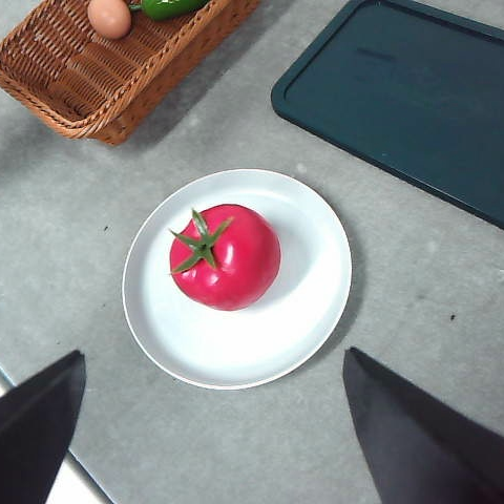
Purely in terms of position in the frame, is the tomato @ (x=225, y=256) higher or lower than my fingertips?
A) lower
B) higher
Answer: B
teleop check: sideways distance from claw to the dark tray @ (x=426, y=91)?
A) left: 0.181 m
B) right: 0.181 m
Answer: B
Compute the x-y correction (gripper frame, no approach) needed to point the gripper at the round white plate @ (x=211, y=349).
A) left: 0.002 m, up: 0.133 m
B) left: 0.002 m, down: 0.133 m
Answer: B
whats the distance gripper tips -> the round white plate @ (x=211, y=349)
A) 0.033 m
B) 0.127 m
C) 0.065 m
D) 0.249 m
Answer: D
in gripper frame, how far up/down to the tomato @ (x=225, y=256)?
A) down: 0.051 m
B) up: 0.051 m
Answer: A
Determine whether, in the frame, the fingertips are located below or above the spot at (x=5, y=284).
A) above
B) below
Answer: B
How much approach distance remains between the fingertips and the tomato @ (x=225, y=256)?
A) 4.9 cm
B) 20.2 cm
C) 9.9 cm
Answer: B
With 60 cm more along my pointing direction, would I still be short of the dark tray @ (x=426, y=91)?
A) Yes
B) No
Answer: B
